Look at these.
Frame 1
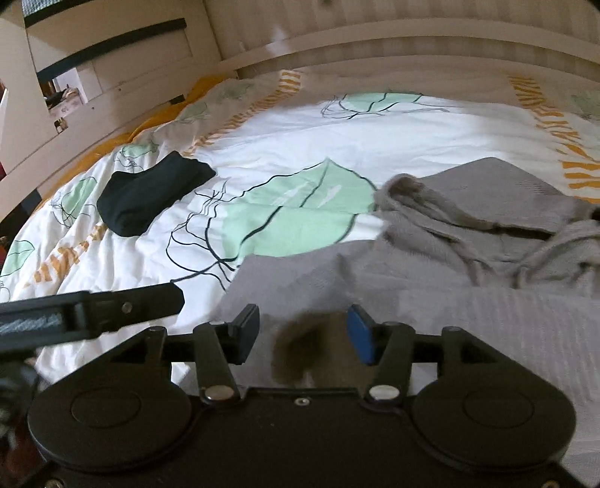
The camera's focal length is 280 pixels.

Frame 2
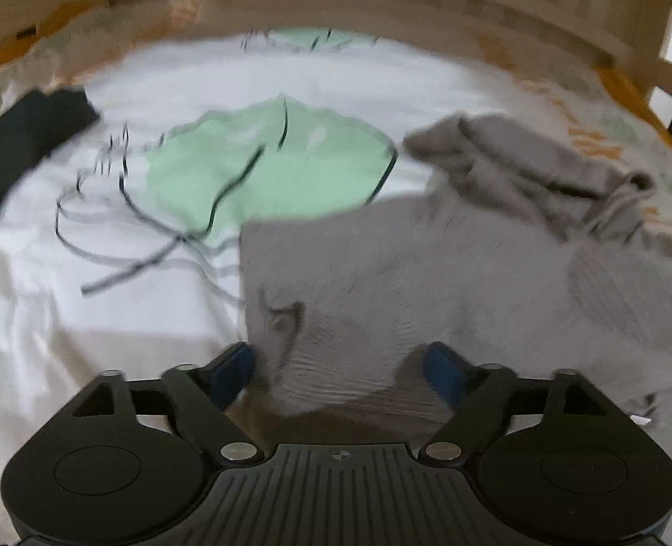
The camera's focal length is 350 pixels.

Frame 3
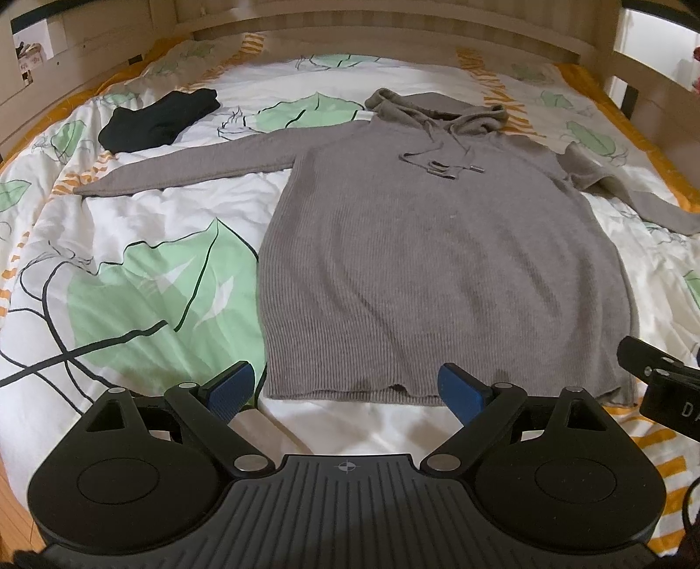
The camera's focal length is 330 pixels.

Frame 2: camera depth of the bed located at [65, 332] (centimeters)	14.2
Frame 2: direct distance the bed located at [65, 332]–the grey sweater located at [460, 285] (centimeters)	21.4
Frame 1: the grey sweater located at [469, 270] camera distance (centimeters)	20.1
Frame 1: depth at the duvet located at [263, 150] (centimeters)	54.0
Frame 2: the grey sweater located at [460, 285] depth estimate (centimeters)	17.2
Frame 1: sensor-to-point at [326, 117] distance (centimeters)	62.5
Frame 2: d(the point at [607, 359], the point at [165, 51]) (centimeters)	75.0
